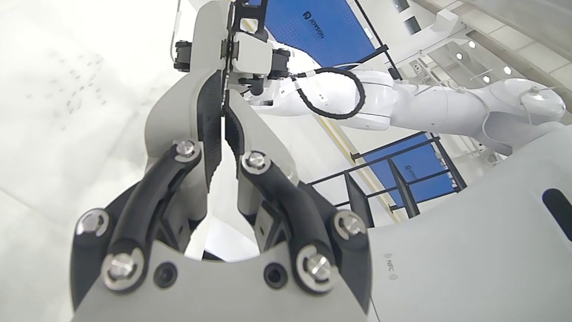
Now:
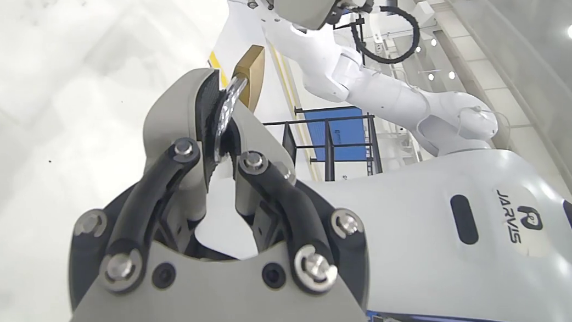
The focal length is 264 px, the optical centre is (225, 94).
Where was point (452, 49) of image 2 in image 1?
[494, 45]
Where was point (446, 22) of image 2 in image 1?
[475, 21]
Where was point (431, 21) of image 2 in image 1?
[459, 25]
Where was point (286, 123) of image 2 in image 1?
[346, 172]
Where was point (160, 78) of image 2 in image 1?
hidden
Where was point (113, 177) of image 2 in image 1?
hidden
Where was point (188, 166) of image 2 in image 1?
on the gripper
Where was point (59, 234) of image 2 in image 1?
out of view
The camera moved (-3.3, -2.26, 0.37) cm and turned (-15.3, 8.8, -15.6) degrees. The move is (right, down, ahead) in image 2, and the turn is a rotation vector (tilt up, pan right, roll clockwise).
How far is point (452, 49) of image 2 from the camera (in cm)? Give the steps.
Match in image 1: (494, 45)
Lens distortion: too large to triangulate
Depth by eye ≈ 532.3 cm
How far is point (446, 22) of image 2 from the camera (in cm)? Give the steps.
Match in image 1: (475, 21)
Lens distortion: too large to triangulate
Depth by eye ≈ 556.9 cm
